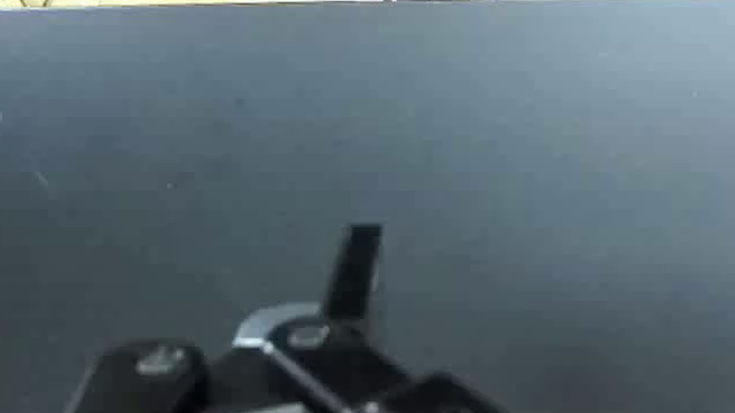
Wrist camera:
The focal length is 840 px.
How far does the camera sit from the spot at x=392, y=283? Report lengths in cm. 49.9 cm
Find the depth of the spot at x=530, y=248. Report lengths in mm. 468 mm
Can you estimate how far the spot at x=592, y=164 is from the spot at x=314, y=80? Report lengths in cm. 17.1 cm
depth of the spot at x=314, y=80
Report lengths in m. 0.504 m
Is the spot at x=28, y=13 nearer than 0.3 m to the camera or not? no
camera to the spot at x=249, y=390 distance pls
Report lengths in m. 0.115 m
